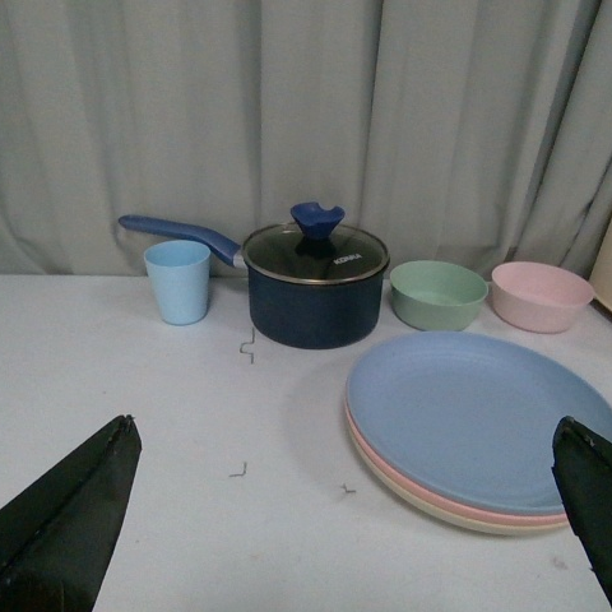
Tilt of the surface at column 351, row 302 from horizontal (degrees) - 84°
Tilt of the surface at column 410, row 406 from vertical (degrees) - 86°
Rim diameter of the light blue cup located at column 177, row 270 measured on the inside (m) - 0.069 m
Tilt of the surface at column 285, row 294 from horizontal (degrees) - 82°
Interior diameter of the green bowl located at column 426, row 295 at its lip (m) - 0.113 m
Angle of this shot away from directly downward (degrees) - 61°
